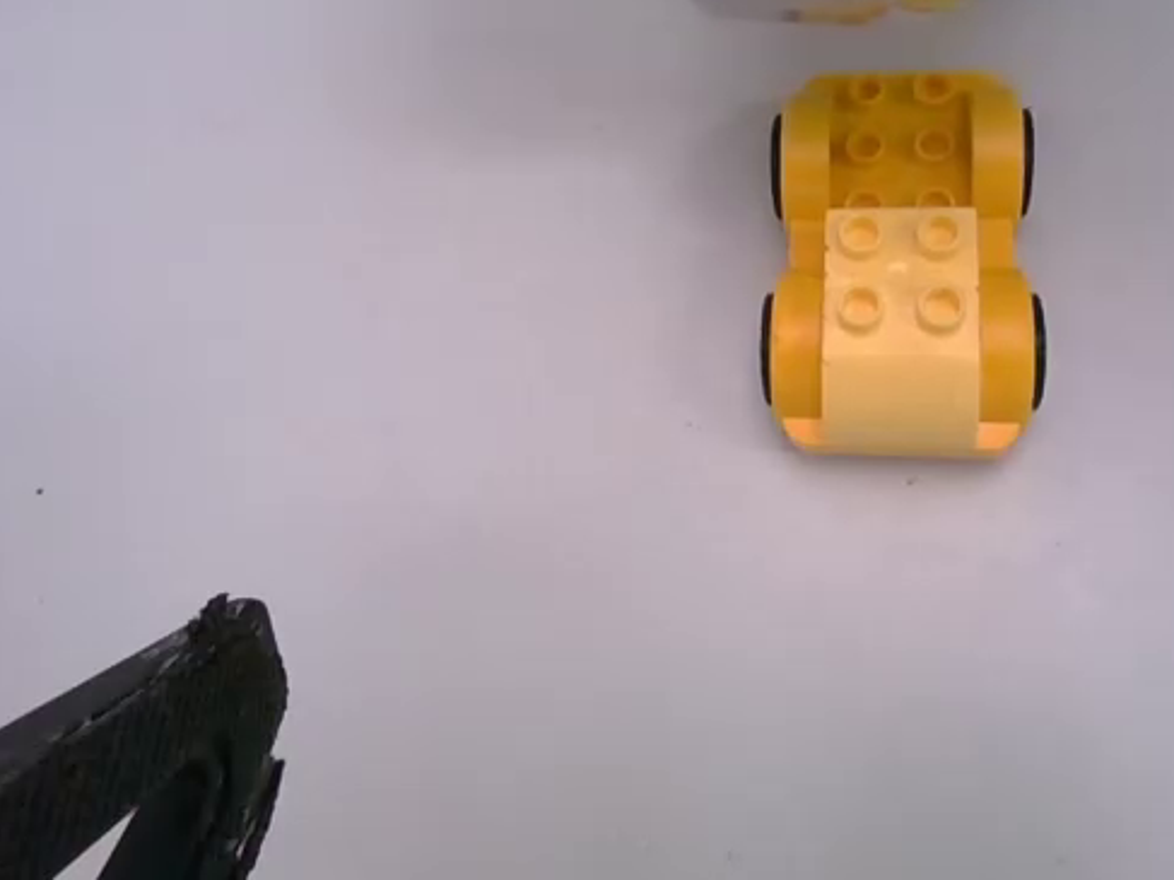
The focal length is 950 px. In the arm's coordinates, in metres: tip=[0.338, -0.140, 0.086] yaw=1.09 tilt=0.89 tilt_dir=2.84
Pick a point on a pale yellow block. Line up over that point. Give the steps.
Pale yellow block: pixel (902, 377)
Spot straight below the gripper: (856, 687)
Error right in the image ≈ 0.016 m
Error up in the image ≈ 0.058 m
Image right, in the arm's axes = (cos(yaw), sin(yaw)) = (cos(1.09), sin(1.09)) = (0.462, 0.887)
Image up, in the arm's axes = (-sin(yaw), cos(yaw)) = (-0.887, 0.462)
Move = error right × image right + error up × image up = 0.016 × (0.462, 0.887) + 0.058 × (-0.887, 0.462) = (-0.044, 0.041) m
Goal = tip + move = (0.338, -0.140) + (-0.044, 0.041) = (0.294, -0.099) m
Distance to move = √((-0.044)² + 0.041²) = 0.060 m
Already lined up (within 0.02 m)? 0.060 ≥ 0.02, so no
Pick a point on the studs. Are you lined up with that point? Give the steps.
Studs: pixel (931, 150)
Spot straight below the gripper: (856, 687)
Error right in the image ≈ 0.027 m
Error up in the image ≈ 0.117 m
Image right, in the arm's axes = (cos(yaw), sin(yaw)) = (cos(1.09), sin(1.09)) = (0.462, 0.887)
Image up, in the arm's axes = (-sin(yaw), cos(yaw)) = (-0.887, 0.462)
Move = error right × image right + error up × image up = 0.027 × (0.462, 0.887) + 0.117 × (-0.887, 0.462) = (-0.091, 0.078) m
Goal = tip + move = (0.338, -0.140) + (-0.091, 0.078) = (0.247, -0.062) m
Distance to move = √((-0.091)² + 0.078²) = 0.120 m
Lined up (within 0.02 m)? 0.120 ≥ 0.02, so no
